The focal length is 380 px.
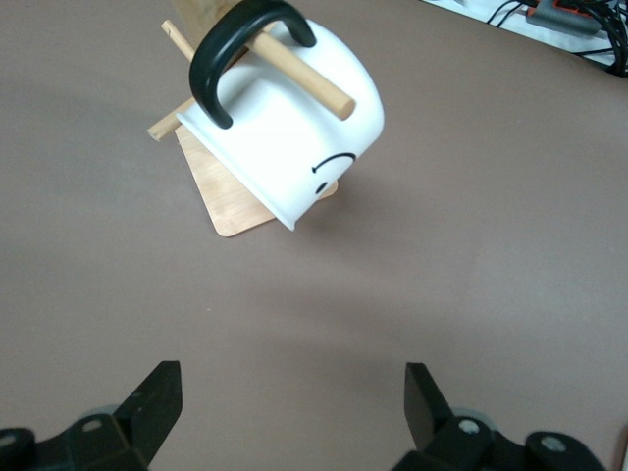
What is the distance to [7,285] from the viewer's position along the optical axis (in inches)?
17.74

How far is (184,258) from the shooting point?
1.534 ft

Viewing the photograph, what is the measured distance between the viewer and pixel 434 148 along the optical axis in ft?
1.623

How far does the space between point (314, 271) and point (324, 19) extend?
0.326 meters

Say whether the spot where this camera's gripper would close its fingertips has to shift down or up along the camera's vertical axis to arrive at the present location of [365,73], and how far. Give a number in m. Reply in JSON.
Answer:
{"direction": "up", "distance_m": 0.149}

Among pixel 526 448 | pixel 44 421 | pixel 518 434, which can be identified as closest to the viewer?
pixel 526 448

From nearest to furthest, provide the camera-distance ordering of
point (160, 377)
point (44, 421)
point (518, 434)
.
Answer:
point (160, 377)
point (44, 421)
point (518, 434)

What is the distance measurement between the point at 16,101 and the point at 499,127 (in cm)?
61.0

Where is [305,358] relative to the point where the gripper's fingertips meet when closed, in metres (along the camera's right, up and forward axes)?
(-0.004, -0.086, 0.310)

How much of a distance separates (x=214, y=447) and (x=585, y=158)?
611 millimetres

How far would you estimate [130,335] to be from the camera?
460mm

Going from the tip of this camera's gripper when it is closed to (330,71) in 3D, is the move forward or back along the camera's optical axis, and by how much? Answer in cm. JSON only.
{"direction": "forward", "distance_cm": 2.5}

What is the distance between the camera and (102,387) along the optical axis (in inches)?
17.92

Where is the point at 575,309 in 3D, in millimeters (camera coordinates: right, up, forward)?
(344, -93, 502)

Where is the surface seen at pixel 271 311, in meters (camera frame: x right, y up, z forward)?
(-0.057, -0.089, 0.473)

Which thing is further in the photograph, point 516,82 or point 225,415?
point 516,82

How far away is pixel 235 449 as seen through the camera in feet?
1.524

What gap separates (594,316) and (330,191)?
0.390 m

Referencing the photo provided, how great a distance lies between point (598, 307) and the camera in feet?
1.654

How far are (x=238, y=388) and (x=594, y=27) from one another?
659 mm

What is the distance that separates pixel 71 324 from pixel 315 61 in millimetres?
442

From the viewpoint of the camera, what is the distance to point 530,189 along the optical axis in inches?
19.77

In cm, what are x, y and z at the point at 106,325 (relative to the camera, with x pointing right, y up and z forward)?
(-25.5, -10.4, 45.8)

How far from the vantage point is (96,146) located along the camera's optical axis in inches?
18.27

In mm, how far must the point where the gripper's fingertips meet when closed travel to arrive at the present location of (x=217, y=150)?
114

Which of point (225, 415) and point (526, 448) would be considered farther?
point (225, 415)
